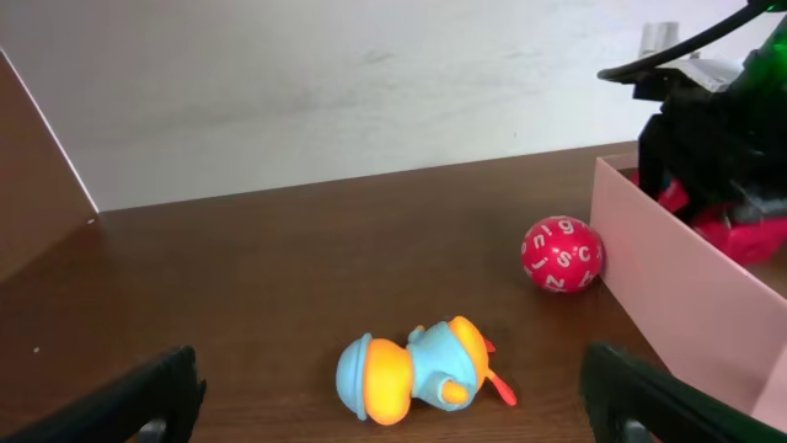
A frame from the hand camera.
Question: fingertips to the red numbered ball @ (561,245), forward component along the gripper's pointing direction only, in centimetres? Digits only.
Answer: 21

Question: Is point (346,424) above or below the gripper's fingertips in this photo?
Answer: Below

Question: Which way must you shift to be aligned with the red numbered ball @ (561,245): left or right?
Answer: right

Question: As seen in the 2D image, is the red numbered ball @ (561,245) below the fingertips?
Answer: No

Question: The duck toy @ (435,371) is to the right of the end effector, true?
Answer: Yes

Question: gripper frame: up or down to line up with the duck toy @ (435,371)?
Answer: down

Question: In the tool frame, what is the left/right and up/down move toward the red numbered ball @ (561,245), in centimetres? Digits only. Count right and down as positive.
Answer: (13, 8)

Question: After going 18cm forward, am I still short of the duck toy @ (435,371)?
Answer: No

